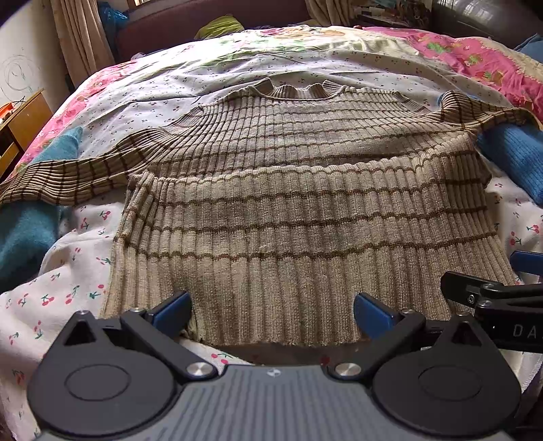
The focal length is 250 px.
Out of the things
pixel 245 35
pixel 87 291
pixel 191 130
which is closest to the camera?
pixel 87 291

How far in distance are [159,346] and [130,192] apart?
0.18m

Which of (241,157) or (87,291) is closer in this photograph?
(87,291)

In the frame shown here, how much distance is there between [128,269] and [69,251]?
8.5 centimetres

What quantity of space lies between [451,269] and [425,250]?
0.03 metres

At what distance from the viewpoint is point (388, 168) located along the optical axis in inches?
8.34

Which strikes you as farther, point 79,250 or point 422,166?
point 422,166

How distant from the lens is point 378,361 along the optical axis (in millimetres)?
62

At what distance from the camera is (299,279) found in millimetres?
167

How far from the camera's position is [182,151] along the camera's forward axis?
287mm

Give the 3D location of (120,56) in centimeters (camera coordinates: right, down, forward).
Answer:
(-132.8, -156.4, 146.9)

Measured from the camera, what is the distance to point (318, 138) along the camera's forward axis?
0.28 metres

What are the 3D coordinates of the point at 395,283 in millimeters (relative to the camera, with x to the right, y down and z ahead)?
(81, 31, 153)

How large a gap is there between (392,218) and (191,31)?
86.87 inches

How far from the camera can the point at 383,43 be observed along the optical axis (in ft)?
1.87

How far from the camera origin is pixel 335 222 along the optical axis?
0.19 meters

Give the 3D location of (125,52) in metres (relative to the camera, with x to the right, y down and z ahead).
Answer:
(-1.271, -1.578, 1.459)

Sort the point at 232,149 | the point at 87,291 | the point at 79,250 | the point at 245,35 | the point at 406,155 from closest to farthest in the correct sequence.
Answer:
the point at 87,291 < the point at 79,250 < the point at 406,155 < the point at 232,149 < the point at 245,35

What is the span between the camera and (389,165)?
0.21m

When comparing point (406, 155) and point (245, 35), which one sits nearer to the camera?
point (406, 155)

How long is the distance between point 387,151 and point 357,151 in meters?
0.04

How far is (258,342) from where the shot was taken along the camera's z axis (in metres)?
0.14

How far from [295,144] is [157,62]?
33.79 inches
